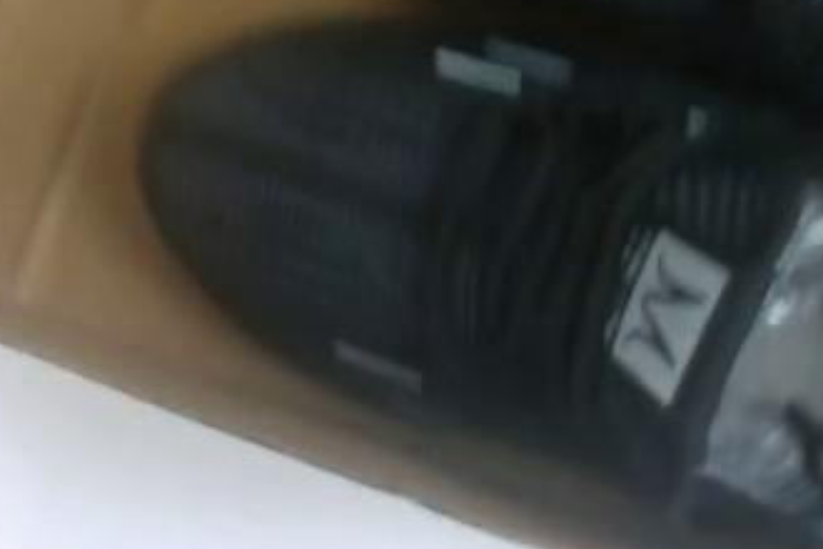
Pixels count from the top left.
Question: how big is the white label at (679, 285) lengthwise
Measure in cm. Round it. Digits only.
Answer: 3

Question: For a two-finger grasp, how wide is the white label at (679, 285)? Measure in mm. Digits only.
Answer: 17

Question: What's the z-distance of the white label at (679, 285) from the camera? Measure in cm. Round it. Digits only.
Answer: 30

